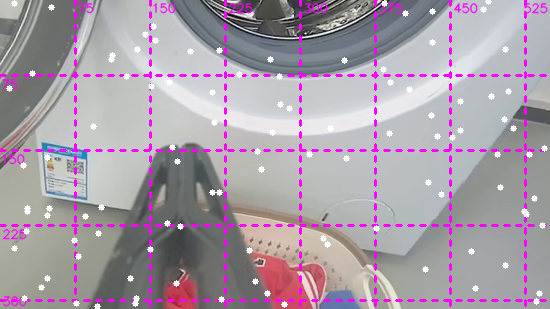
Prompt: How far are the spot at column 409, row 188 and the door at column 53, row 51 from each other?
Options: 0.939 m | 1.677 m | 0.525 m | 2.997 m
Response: 0.525 m

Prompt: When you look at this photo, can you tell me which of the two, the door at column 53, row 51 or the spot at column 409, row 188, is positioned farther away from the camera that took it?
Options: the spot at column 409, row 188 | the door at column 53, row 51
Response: the spot at column 409, row 188

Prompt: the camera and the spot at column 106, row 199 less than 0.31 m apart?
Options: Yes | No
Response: No

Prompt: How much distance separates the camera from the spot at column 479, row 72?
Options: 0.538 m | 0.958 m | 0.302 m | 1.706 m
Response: 0.538 m

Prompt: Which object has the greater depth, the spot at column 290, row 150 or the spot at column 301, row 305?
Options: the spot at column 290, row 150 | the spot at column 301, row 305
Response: the spot at column 290, row 150

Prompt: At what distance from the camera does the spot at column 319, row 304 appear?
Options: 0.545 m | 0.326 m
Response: 0.545 m

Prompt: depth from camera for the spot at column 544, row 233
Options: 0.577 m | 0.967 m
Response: 0.967 m

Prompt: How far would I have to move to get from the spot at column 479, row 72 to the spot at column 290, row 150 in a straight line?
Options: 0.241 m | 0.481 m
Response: 0.241 m

